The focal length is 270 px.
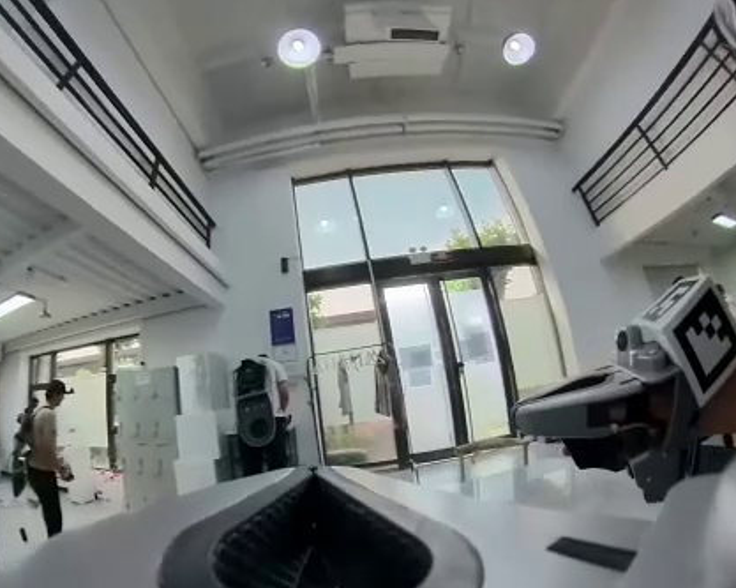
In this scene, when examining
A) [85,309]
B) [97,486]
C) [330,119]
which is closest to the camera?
[97,486]

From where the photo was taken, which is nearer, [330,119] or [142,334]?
[142,334]

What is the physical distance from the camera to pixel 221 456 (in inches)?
81.03

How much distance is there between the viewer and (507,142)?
4481 millimetres

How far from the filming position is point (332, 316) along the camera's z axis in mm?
3356

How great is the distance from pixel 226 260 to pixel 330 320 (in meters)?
1.64

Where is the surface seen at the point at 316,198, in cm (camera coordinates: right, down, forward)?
(-74.4, -148.3, 400.1)

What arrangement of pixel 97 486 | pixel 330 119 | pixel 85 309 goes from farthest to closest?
pixel 330 119, pixel 85 309, pixel 97 486

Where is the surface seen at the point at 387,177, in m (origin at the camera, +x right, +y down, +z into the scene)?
(0.350, -1.885, 4.291)

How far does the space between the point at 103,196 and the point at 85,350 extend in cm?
365.9

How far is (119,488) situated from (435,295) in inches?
189.76

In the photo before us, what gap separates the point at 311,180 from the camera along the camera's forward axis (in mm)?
4126

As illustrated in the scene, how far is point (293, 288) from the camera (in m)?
3.20

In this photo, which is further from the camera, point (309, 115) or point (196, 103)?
point (309, 115)

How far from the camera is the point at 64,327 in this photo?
2538 millimetres

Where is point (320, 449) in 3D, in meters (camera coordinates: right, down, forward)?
(-0.477, 1.712, 2.579)

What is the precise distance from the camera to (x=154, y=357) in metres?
2.69

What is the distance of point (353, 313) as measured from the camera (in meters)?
3.40

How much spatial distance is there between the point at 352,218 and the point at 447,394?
2746mm

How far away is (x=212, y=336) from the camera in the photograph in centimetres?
287.7

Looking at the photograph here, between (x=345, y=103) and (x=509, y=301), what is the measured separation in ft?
13.71

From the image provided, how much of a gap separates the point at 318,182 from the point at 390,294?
84.32 inches

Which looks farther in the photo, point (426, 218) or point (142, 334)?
point (426, 218)
